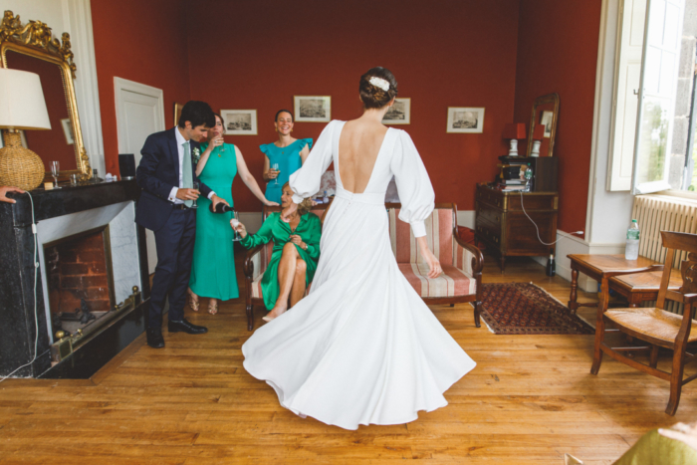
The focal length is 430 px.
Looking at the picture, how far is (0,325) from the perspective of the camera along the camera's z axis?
271 cm

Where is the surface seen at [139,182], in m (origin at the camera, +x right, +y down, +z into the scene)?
(-1.51, -0.36, 3.09)

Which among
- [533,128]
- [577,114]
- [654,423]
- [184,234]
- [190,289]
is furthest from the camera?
[533,128]

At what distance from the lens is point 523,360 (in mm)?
3012

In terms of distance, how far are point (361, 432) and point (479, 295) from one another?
1.80 meters

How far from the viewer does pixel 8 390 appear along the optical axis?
2.62 m

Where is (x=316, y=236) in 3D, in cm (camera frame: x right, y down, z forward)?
(-27, 3, 355)

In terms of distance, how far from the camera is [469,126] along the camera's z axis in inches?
269

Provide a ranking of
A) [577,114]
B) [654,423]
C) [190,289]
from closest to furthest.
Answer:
[654,423], [190,289], [577,114]

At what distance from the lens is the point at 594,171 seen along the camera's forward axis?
433 centimetres

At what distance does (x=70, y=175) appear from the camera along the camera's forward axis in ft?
11.6

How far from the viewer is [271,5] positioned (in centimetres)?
654

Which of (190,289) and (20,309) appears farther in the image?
(190,289)

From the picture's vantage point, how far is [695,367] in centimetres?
293

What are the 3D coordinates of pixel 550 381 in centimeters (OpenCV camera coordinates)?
(128, 95, 272)

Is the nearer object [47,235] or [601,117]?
[47,235]

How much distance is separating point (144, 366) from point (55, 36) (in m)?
2.81

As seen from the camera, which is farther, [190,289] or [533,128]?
[533,128]

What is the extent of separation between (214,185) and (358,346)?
2.25m

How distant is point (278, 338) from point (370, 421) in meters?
0.73

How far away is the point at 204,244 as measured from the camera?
3.75 m

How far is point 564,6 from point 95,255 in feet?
18.8

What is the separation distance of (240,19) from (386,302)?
598 cm
